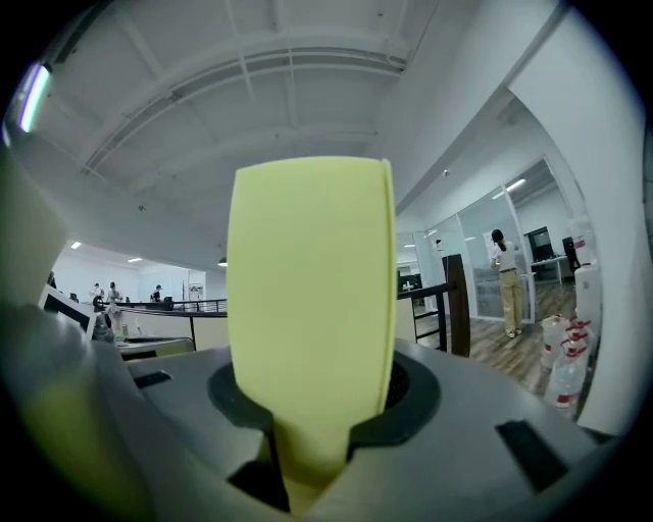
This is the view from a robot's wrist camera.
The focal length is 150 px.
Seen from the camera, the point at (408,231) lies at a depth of 389.7 cm.
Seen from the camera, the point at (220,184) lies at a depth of 274.2 cm.
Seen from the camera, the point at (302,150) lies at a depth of 237.6 cm.
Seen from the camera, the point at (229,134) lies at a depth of 172.9 cm.
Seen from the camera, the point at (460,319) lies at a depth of 118.3 cm.
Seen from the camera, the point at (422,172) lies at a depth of 130.3 cm.
